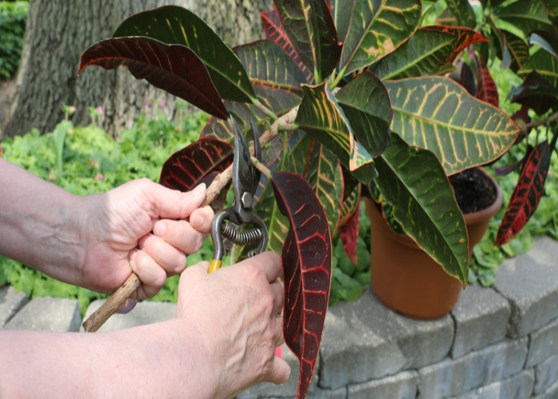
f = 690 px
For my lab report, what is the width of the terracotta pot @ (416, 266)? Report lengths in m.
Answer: About 0.200 m across.
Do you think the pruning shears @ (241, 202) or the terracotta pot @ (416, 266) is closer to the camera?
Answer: The pruning shears.
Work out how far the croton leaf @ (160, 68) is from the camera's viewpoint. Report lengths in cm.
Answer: Roughly 58.6 cm.
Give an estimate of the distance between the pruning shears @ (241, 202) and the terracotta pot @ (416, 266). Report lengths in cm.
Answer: About 46.4 cm apart.
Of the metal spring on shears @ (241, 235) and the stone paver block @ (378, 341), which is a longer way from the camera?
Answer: Farther: the stone paver block
